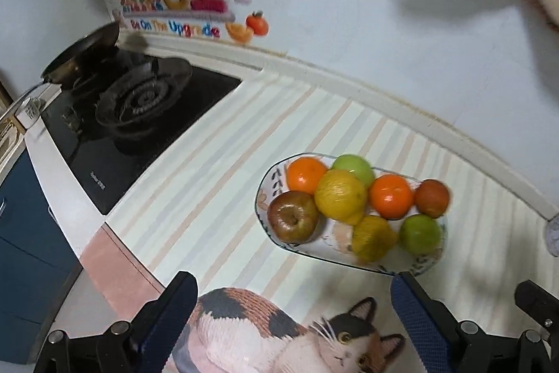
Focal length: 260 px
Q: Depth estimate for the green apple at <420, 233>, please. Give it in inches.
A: About 12 in from the camera.
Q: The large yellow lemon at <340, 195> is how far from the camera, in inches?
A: Estimated at 11 in.
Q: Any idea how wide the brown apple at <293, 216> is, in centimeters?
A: Something like 6 cm.
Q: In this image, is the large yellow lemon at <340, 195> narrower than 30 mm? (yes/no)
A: no
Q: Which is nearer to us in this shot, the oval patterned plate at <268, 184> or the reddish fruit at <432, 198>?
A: Pretty sure it's the reddish fruit.
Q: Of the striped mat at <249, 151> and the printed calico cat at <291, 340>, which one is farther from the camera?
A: The farther one is the striped mat.
